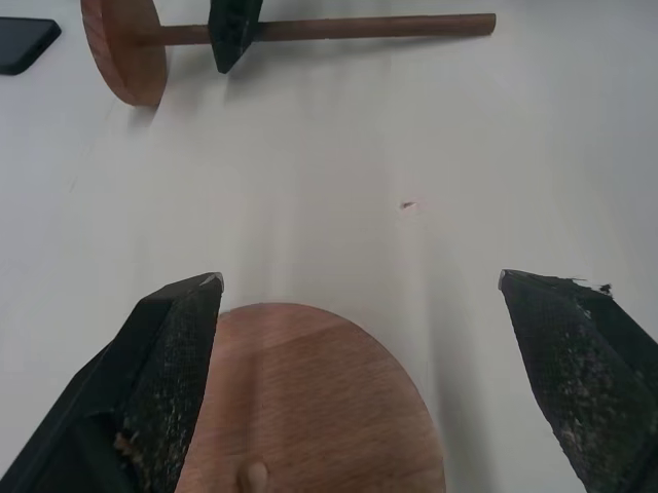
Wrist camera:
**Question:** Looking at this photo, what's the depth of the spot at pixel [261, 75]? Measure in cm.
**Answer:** approx. 28.5 cm

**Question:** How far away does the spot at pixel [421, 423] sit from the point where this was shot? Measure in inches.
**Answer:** approx. 5.8 in

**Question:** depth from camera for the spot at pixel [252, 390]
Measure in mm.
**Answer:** approx. 166 mm

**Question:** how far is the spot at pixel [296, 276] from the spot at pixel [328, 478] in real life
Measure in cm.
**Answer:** approx. 9.3 cm

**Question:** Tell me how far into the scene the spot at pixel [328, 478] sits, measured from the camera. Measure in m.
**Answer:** approx. 0.144 m

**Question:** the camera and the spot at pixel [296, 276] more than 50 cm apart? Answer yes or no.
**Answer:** no

